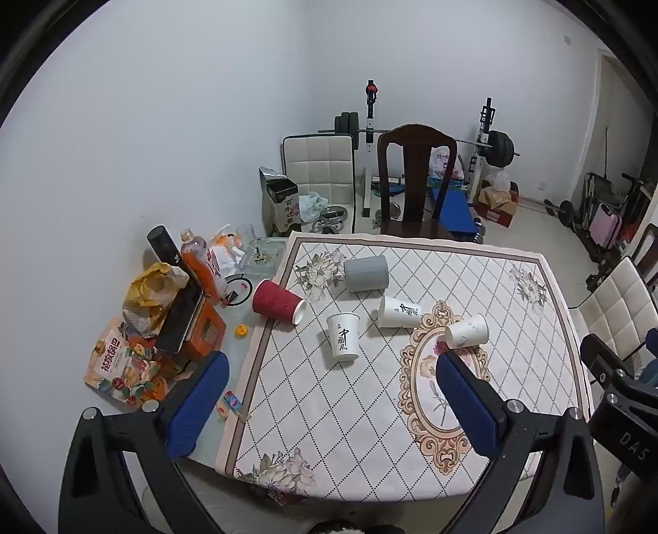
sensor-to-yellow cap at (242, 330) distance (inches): 23.7
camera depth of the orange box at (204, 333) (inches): 20.2
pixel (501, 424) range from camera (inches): 2.3
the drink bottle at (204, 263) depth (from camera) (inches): 22.5
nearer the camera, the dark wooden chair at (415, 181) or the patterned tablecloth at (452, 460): patterned tablecloth
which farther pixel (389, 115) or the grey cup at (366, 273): pixel (389, 115)
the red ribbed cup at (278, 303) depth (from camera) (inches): 22.5
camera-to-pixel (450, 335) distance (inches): 20.0
